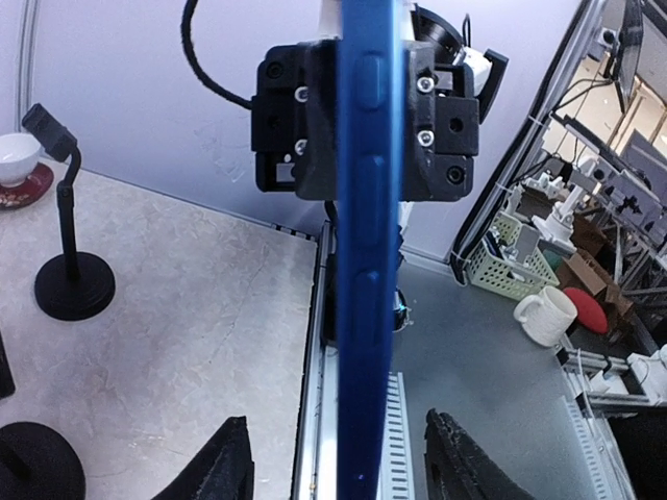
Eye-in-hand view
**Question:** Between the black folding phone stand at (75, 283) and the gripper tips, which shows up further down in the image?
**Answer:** the gripper tips

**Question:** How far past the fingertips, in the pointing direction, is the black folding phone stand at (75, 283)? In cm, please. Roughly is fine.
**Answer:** 26

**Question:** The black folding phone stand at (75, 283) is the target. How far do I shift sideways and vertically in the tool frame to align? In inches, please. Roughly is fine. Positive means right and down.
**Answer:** [-13, 5]

